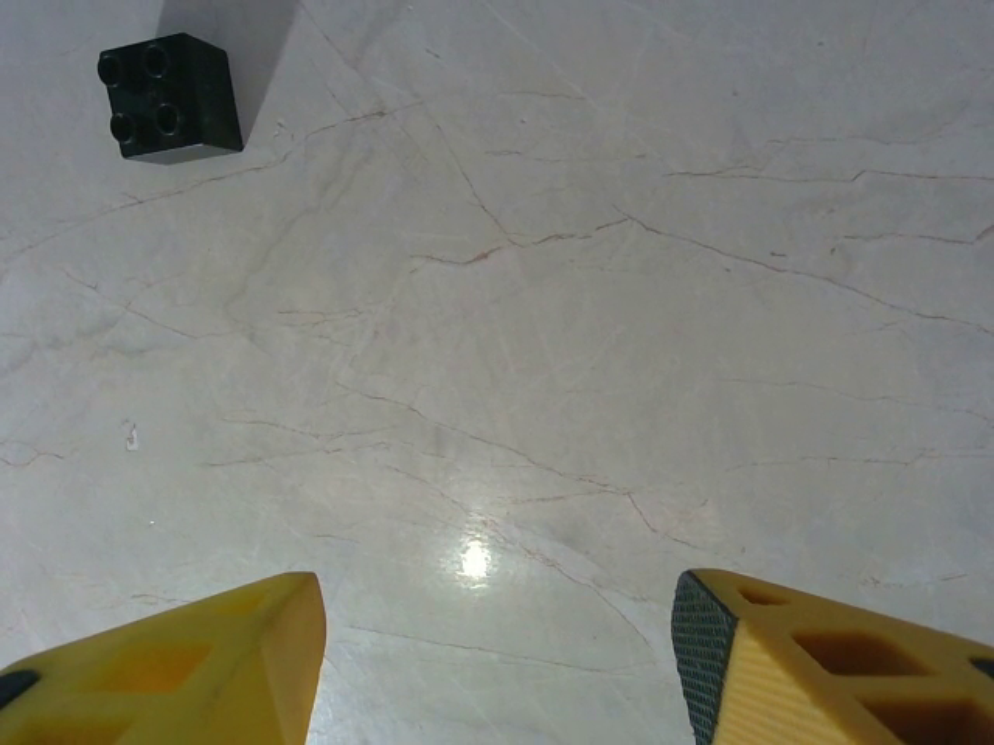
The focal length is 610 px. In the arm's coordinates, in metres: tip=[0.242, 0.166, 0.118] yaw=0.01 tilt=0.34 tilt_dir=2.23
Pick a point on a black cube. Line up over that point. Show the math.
Black cube: at (174, 115)
Spot straight below the gripper: (569, 420)
Error right in the picture ≈ -0.115 m
Error up in the picture ≈ 0.096 m
Picture right, in the arm's axes = (cos(yaw), sin(yaw)) = (cos(0.01), sin(0.01)) = (1.000, 0.010)
Picture up, in the arm's axes = (-sin(yaw), cos(yaw)) = (-0.010, 1.000)
Move = error right × picture right + error up × picture up = -0.115 × (1.000, 0.010) + 0.096 × (-0.010, 1.000) = (-0.116, 0.095) m
Target = tip + move = (0.242, 0.166) + (-0.116, 0.095) = (0.126, 0.261) m
Distance to move = √((-0.116)² + 0.095²) = 0.150 m
Lined up already (within 0.02 m)? 0.150 ≥ 0.02, so no
